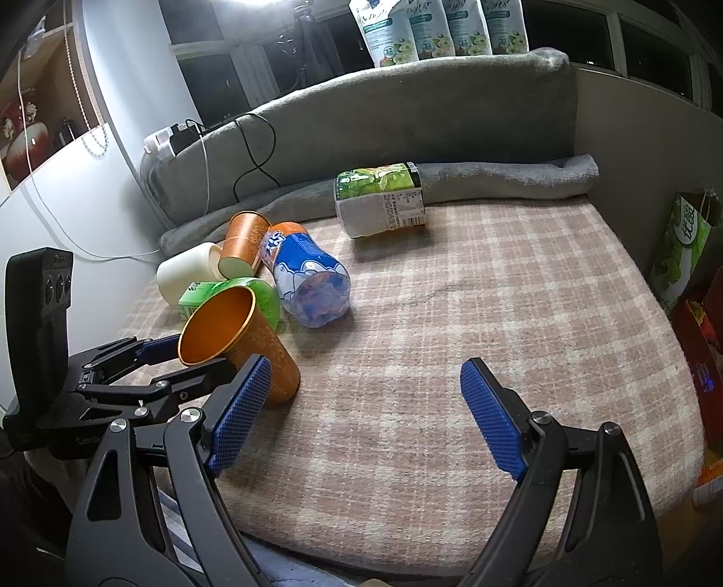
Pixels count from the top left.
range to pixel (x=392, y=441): 6.3 inches.
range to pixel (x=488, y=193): 12.6 inches.
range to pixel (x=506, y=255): 10.0 inches.
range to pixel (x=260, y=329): 6.6 inches.
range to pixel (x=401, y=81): 11.3 inches.
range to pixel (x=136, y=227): 19.0 inches.
